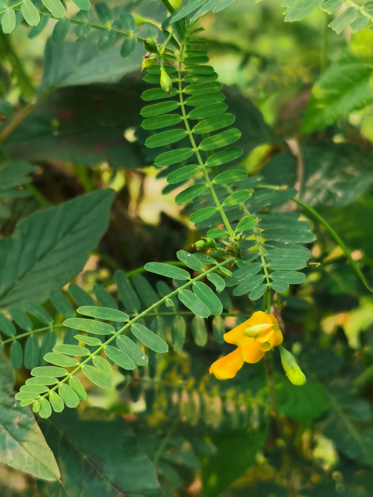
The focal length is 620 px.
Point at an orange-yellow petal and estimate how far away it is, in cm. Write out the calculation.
Position in the image: (228, 365)
Edge pixels: (214, 374), (241, 355)
Apparent span = √((241 - 214)² + (374 - 355)²) = 33 px
Real span ≈ 1.1 cm
Depth = focal length × real span / apparent span = 620 × 1.1 / 33 = 20.7 cm
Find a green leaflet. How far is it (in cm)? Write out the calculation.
Position in the image: (289, 235)
Edge pixels: (261, 233), (315, 237)
Apparent span = √((315 - 261)² + (237 - 233)²) = 54 px
Real span ≈ 1.9 cm
Depth = focal length × real span / apparent span = 620 × 1.9 / 54 = 21.8 cm
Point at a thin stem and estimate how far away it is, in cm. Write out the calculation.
Position in the image: (197, 150)
Edge pixels: (182, 44), (233, 238)
Apparent span = √((233 - 182)² + (238 - 44)²) = 201 px
Real span ≈ 7.0 cm
Depth = focal length × real span / apparent span = 620 × 7.0 / 201 = 21.6 cm
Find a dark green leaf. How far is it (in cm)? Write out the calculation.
Position in the image: (104, 313)
Edge pixels: (76, 309), (129, 317)
Apparent span = √((129 - 76)² + (317 - 309)²) = 54 px
Real span ≈ 1.7 cm
Depth = focal length × real span / apparent span = 620 × 1.7 / 54 = 19.5 cm
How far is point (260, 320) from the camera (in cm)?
18.9
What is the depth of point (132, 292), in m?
0.239
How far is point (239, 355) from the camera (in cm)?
19.6
